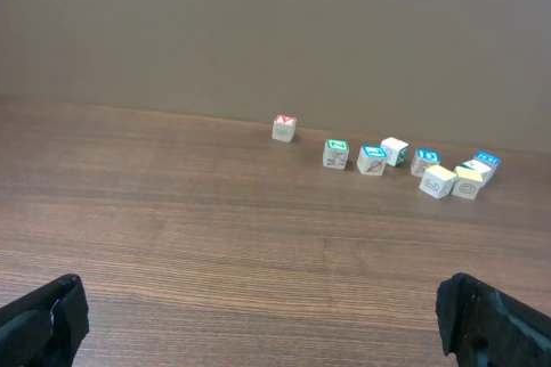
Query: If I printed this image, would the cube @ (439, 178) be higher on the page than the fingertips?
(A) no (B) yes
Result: B
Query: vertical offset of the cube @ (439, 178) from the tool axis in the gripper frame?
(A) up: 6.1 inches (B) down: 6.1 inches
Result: B
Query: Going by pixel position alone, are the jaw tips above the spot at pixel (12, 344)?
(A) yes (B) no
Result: A
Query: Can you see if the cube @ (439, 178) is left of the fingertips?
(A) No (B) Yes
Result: A
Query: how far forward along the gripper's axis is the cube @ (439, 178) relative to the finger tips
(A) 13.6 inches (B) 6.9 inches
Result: A
